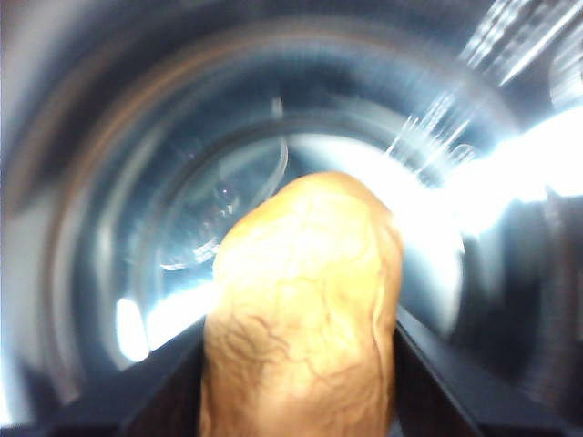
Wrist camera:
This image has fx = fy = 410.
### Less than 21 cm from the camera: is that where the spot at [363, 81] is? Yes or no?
yes

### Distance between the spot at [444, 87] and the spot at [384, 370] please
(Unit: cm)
About 9.4 cm, straight-line.

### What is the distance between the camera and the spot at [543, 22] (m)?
Approximately 0.106 m.

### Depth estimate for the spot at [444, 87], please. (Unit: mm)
I'd estimate 137 mm.

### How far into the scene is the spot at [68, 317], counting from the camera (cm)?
14.6 cm or so.

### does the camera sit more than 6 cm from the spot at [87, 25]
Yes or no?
yes

